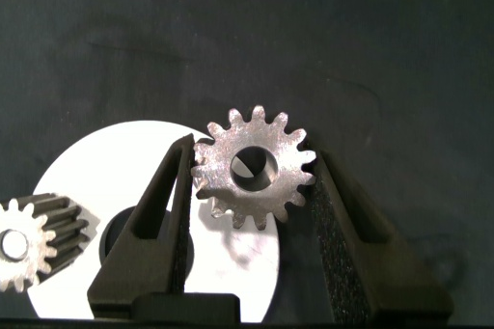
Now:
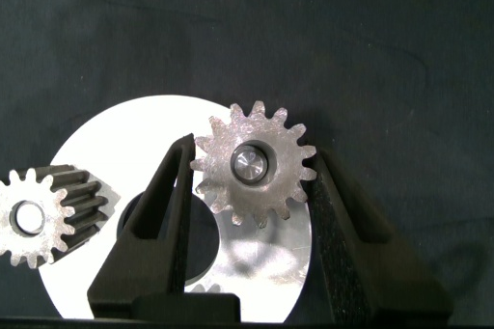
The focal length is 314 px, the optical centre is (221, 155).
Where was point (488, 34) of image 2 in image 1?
[431, 69]
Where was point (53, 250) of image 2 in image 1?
[38, 272]
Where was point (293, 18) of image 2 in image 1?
[259, 57]
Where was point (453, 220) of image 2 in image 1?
[410, 237]
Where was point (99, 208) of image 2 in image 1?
[81, 231]
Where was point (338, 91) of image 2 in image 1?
[301, 121]
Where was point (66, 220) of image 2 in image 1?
[48, 243]
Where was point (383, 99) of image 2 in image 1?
[342, 128]
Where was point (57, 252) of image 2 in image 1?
[42, 274]
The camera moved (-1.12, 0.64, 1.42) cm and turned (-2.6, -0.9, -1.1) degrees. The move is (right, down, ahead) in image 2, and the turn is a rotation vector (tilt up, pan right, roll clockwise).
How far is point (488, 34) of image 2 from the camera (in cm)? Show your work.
Same point in image 1: (431, 69)
Lens distortion: small
Corrected for the turn = (431, 69) rotated by (2.6, 0.9, 1.1) degrees = (443, 57)
Disparity in x = 443 - 488 = -45 px
Pixels from centre = 443 - 221 = 222 px
Depth = (focal length * move right - pixels from centre * move ahead) / disparity = (314 * (-1.12) - 222 * 1.42) / (-45) = (-351.68 - 315.24) / (-45) = -666.92 / (-45) = 14.8 cm
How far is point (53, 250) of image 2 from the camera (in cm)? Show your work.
Same point in image 1: (38, 272)
Lens distortion: small
Corrected for the turn = (38, 272) rotated by (2.6, 0.9, 1.1) degrees = (45, 252)
Disparity in x = 45 - 53 = -8 px, too small to triangulate
Estimated depth ≈ 12.9 cm
